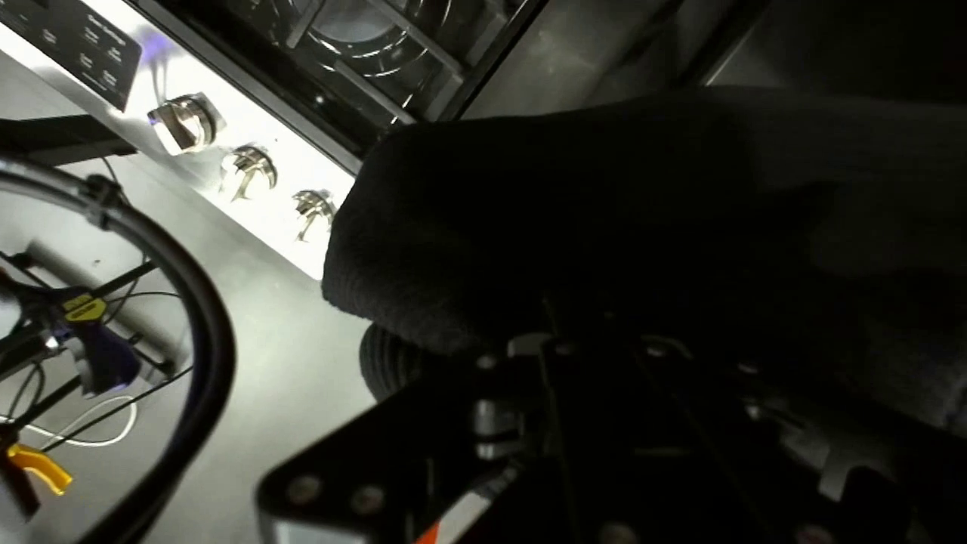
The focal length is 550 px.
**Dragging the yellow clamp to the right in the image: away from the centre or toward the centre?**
Toward the centre.

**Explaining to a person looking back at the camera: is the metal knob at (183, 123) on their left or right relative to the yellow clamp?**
Left.

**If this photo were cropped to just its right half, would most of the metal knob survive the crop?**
No.

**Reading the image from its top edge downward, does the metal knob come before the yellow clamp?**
Yes.

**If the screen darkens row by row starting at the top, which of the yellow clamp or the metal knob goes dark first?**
The metal knob.

